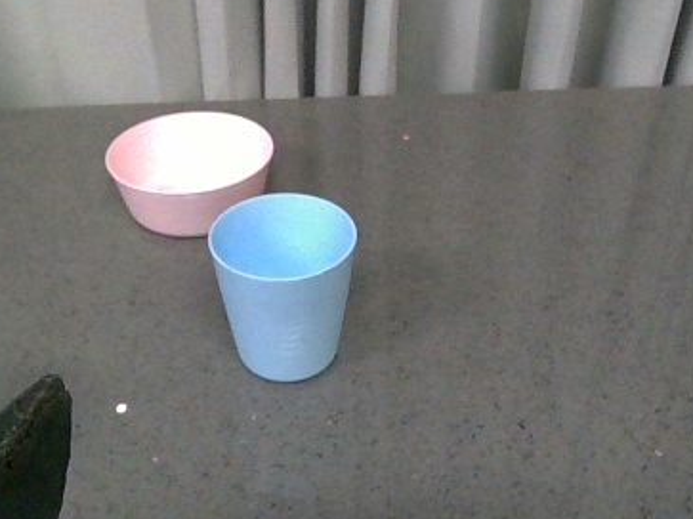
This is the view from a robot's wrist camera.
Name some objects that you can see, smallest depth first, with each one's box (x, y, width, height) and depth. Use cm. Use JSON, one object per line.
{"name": "light blue cup", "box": [208, 193, 149, 189], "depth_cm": 43.7}
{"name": "pink bowl", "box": [105, 111, 168, 126], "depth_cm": 60.5}

